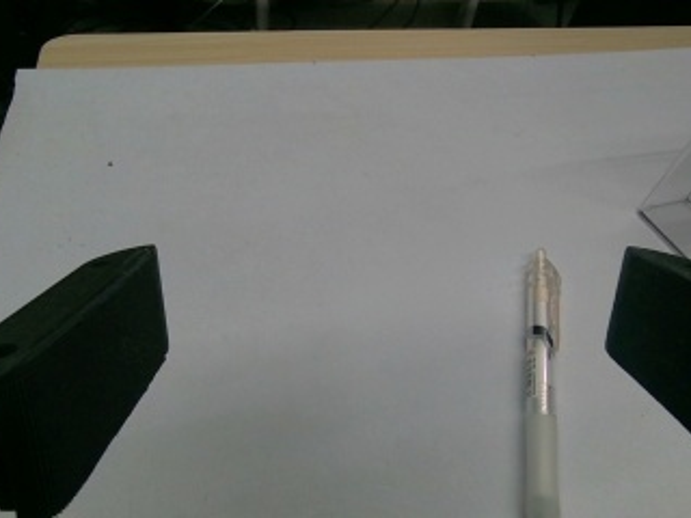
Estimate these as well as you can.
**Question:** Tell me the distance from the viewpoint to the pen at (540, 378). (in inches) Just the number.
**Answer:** 7.9

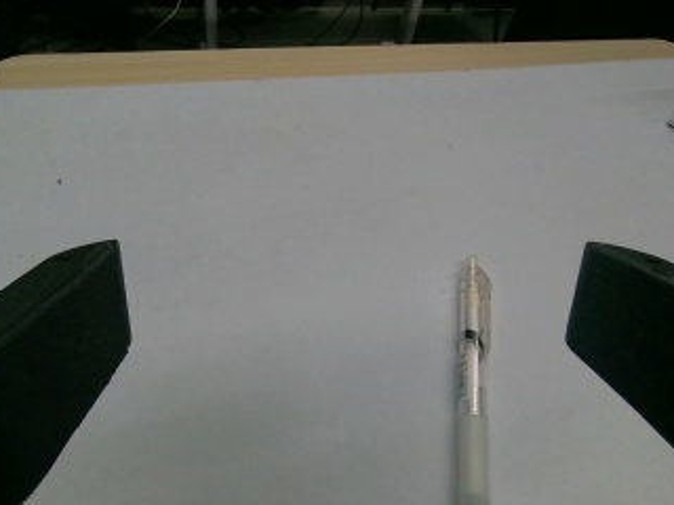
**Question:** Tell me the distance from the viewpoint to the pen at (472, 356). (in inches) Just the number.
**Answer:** 8.7

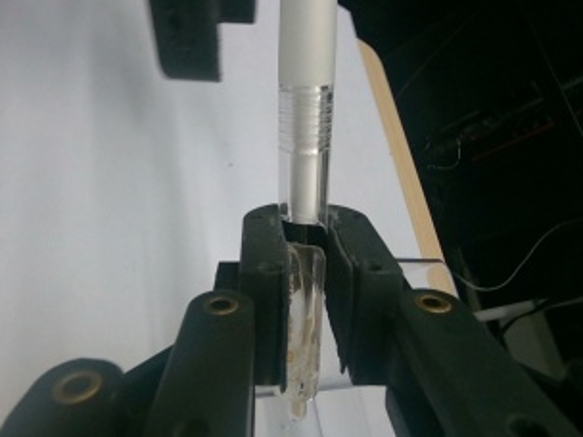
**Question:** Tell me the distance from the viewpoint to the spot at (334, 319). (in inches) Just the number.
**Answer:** 3.5

